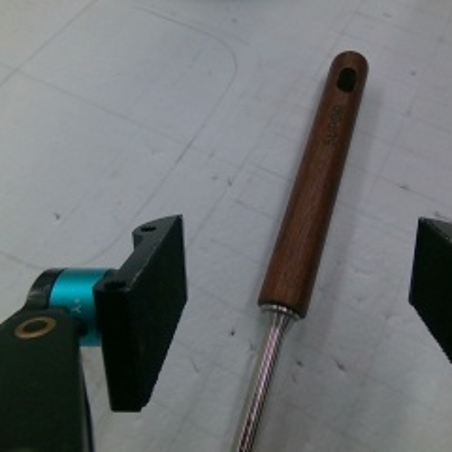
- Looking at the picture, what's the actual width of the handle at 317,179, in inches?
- Looks like 0.7 inches.
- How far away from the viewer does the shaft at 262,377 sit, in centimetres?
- Somewhere near 13.7 centimetres.
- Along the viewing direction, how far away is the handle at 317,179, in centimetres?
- Estimated at 15.5 centimetres.
